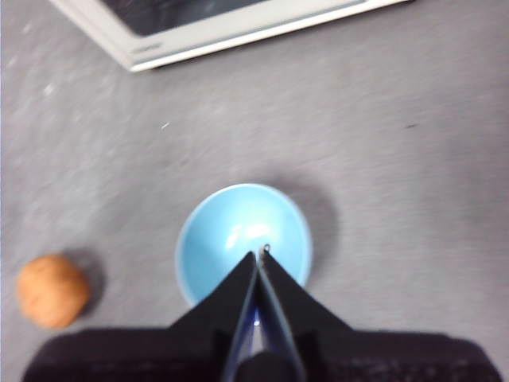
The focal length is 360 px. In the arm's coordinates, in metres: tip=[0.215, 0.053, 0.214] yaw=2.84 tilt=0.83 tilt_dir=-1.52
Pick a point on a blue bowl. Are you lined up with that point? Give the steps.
Blue bowl: pixel (242, 218)
Spot straight below the gripper: (342, 305)
Gap right in the image ≈ -0.086 m
Gap up in the image ≈ 0.081 m
Image right, in the arm's axes = (cos(yaw), sin(yaw)) = (cos(2.84), sin(2.84)) = (-0.955, 0.297)
Image up, in the arm's axes = (-sin(yaw), cos(yaw)) = (-0.297, -0.955)
Move = gap right · image right + gap up · image up = -0.086 · (-0.955, 0.297) + 0.081 · (-0.297, -0.955) = (0.058, -0.103) m
Target = tip + move = (0.215, 0.053) + (0.058, -0.103) = (0.273, -0.050) m
Length of the move = √(0.058² + (-0.103)²) = 0.118 m
Lined up (within 0.02 m)? 0.118 ≥ 0.02, so no
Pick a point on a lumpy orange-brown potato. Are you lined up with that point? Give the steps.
Lumpy orange-brown potato: pixel (53, 290)
Spot straight below the gripper: (342, 305)
Gap right in the image ≈ -0.283 m
Gap up in the image ≈ 0.018 m
Image right, in the arm's axes = (cos(yaw), sin(yaw)) = (cos(2.84), sin(2.84)) = (-0.955, 0.297)
Image up, in the arm's axes = (-sin(yaw), cos(yaw)) = (-0.297, -0.955)
Move = gap right · image right + gap up · image up = -0.283 · (-0.955, 0.297) + 0.018 · (-0.297, -0.955) = (0.265, -0.101) m
Target = tip + move = (0.215, 0.053) + (0.265, -0.101) = (0.480, -0.048) m
Length of the move = √(0.265² + (-0.101)²) = 0.284 m
Lined up (within 0.02 m)? 0.284 ≥ 0.02, so no
